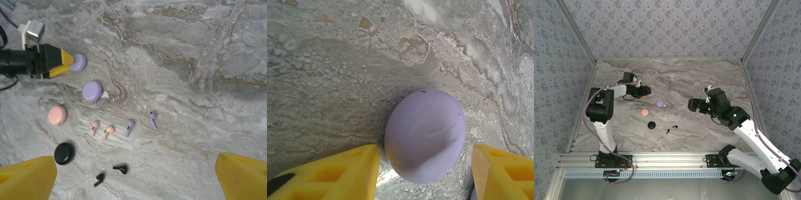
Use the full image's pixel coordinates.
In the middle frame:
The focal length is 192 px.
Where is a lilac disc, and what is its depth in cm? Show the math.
Position in the image: (425, 134)
Endpoints: (411, 182), (437, 90)
Size in the image = sqrt((437 - 411)^2 + (182 - 90)^2) = 96 px
True size ≈ 4.7 cm
Distance from the camera = focal length * true size / size in the image = 192 * 4.7 / 96 = 9.4 cm
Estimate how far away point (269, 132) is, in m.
0.068
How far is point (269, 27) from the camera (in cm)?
6.6
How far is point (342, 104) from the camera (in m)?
0.084
